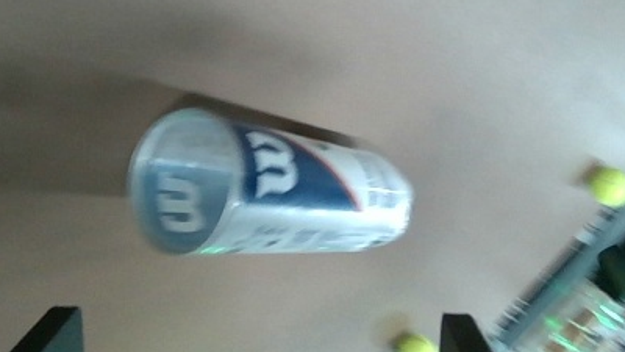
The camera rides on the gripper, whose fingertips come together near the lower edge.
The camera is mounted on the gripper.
Wrist-cam up/down from the tool axis toward the can at 264,188:
up
TCP to the can at 264,188 along tool axis (cm):
13
